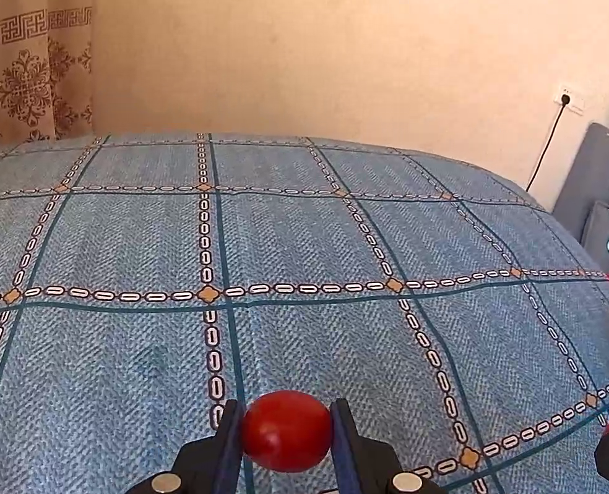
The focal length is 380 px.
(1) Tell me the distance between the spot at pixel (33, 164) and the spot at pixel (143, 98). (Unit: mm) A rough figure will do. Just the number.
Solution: 713
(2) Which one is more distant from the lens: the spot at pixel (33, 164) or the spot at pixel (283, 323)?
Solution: spot at pixel (33, 164)
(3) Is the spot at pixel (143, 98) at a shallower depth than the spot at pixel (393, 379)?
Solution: No
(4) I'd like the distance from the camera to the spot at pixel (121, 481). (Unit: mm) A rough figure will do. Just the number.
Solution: 121
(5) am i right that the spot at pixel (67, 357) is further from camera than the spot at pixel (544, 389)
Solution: No
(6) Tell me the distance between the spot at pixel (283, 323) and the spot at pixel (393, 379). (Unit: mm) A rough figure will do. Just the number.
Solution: 70
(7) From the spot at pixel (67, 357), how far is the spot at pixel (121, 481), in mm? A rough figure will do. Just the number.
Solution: 73
